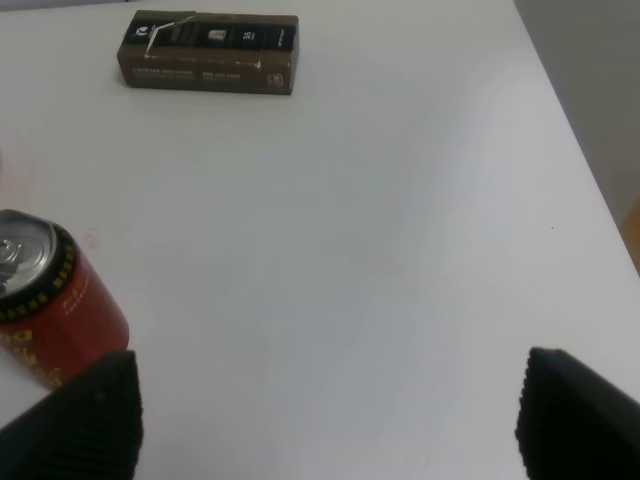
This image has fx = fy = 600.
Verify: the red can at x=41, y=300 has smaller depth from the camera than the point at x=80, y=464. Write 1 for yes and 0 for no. 0
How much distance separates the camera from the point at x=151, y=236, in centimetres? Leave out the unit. 45.0
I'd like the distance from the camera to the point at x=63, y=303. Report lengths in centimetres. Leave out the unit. 31.7
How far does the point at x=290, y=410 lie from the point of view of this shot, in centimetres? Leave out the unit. 36.9
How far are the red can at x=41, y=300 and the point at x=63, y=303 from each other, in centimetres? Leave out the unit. 1.3
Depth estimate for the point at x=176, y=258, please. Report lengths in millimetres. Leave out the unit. 437
